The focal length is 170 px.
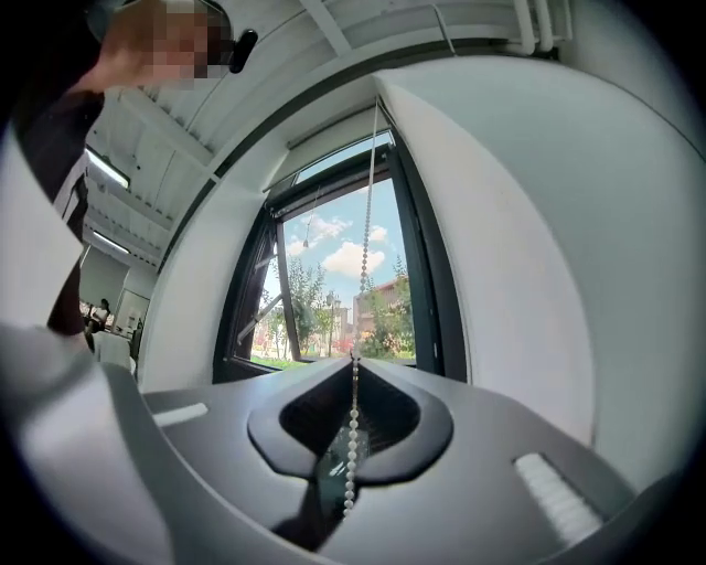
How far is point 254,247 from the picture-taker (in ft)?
2.226

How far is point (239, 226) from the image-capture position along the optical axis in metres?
0.647

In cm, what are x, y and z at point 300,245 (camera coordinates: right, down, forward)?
(-27.9, -17.0, 78.0)

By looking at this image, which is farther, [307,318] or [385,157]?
[307,318]

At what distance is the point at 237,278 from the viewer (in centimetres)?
60.1

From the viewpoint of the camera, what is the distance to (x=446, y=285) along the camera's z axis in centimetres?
26.2

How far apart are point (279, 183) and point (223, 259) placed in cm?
49.0

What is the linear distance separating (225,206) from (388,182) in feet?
2.355

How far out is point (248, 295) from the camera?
2.044 feet

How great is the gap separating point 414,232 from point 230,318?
27.19 inches

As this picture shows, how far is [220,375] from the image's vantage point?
44.6 centimetres

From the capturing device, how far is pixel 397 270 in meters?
0.571

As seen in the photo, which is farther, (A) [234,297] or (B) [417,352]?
(A) [234,297]

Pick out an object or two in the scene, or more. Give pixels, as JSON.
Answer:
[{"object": "chain", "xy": [364, 244]}]

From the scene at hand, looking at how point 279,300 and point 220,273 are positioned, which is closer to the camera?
point 220,273

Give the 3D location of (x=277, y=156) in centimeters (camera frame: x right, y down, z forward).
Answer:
(-53.2, -82.5, 88.9)

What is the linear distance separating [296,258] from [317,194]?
0.318 meters

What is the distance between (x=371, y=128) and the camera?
1.962ft
